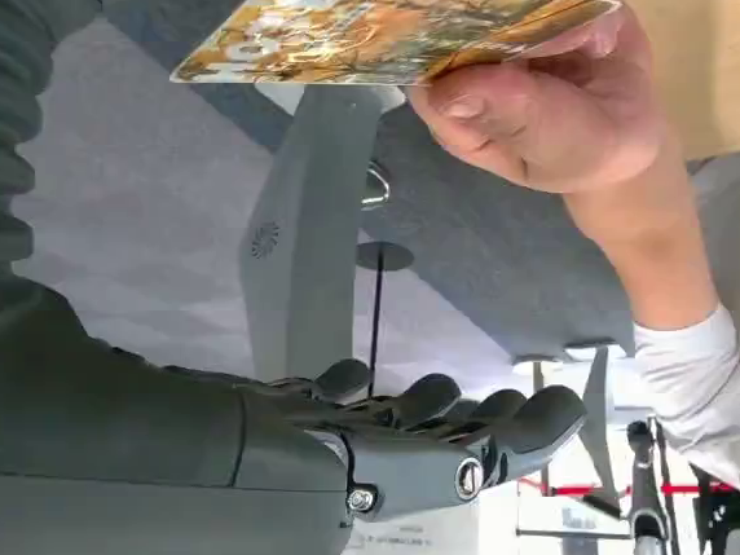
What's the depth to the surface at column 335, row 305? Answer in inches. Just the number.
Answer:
50.4
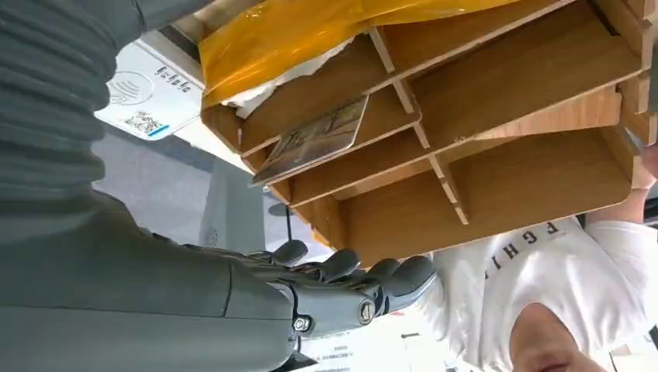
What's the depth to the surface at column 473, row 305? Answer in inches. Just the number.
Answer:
28.6
